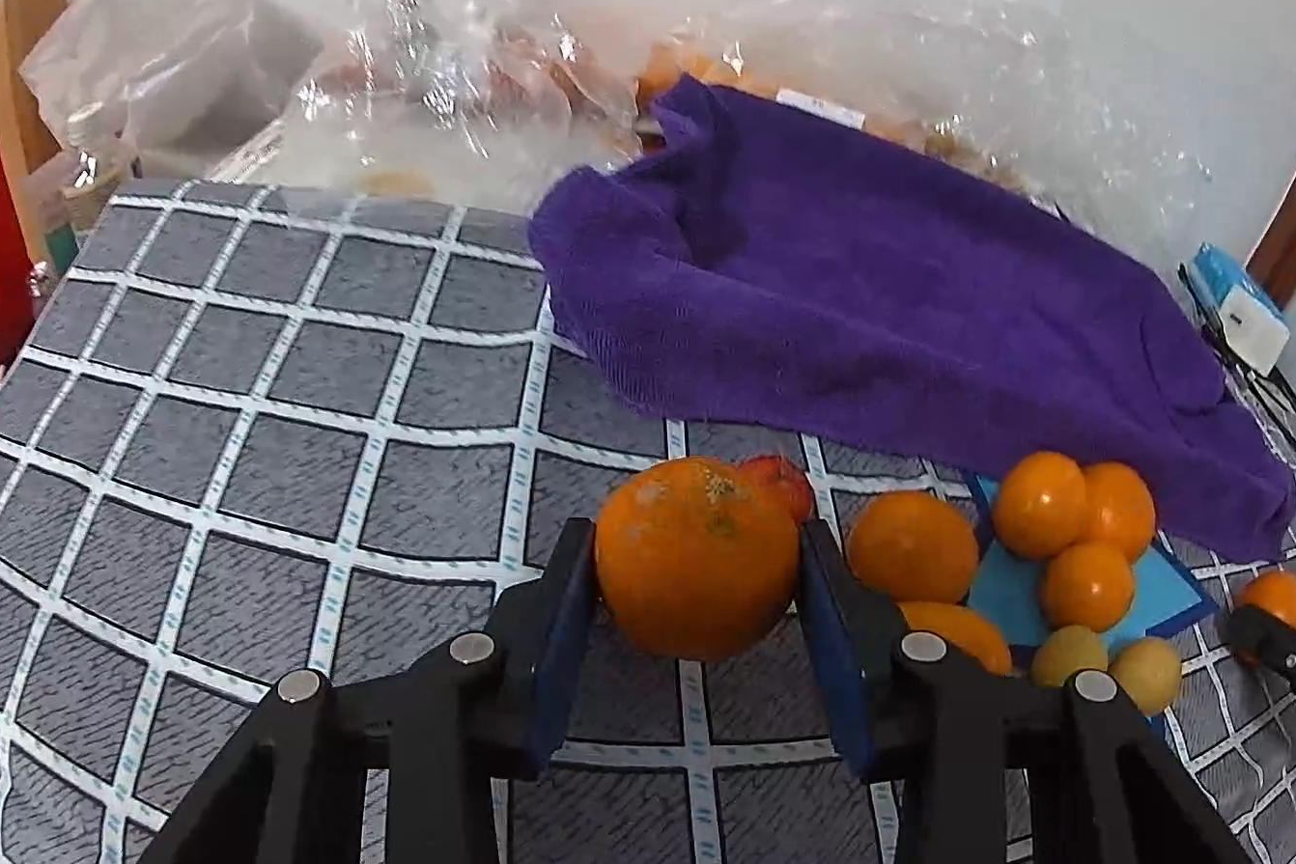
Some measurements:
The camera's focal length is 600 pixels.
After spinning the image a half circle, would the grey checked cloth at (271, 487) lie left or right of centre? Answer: Right
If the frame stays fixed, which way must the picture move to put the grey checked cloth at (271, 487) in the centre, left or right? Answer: Right
